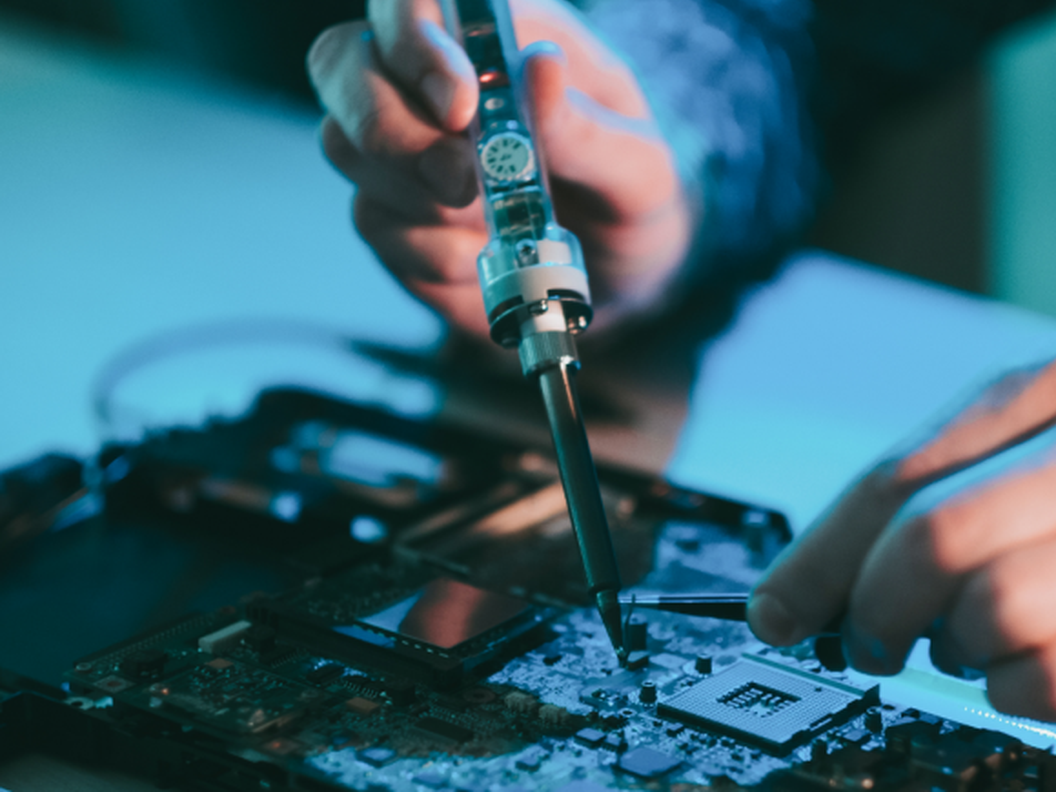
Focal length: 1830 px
Which has more distance from the camera: pixel 1005,592 or pixel 534,77?
The farther one is pixel 534,77.

What's the range from the camera to the integrated circuit chip at 763,703?
0.364 meters or so.

Compute the depth of pixel 359,654 in camera coordinates.
About 0.380 meters.

